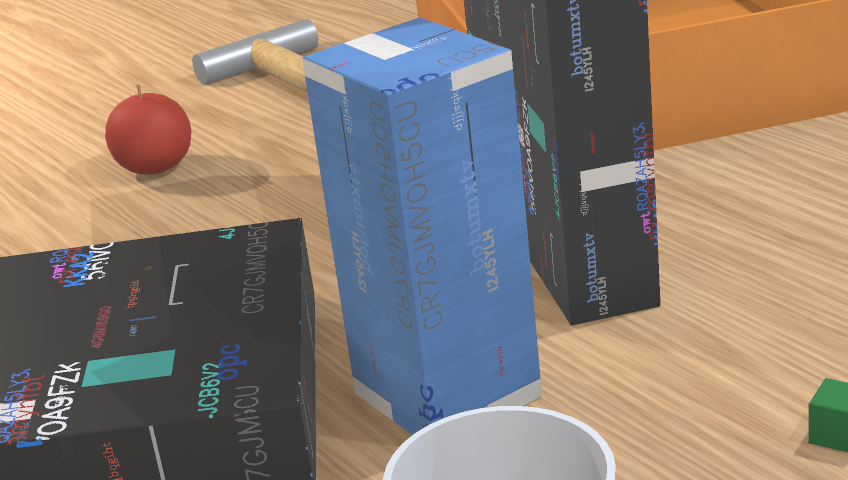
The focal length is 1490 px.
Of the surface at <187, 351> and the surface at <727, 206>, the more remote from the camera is the surface at <727, 206>.
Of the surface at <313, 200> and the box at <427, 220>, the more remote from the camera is the surface at <313, 200>.
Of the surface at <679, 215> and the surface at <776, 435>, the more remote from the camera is the surface at <679, 215>.
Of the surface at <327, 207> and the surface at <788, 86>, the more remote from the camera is the surface at <788, 86>.
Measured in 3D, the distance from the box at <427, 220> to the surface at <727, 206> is 32.1 cm.
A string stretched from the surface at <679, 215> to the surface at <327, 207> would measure 29.0 cm.
